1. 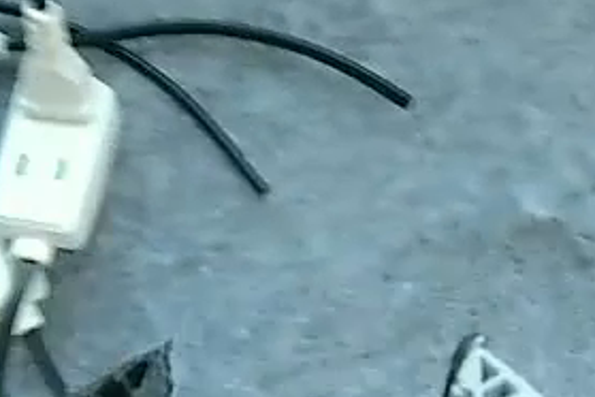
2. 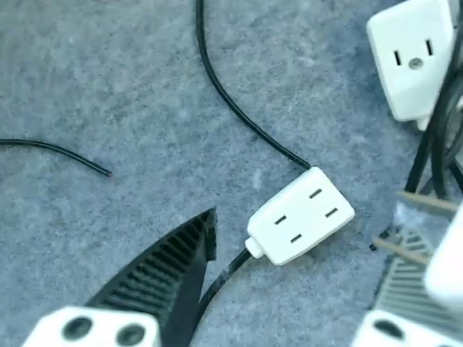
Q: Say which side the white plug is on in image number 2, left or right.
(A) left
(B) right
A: (B)
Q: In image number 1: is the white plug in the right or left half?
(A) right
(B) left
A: (B)
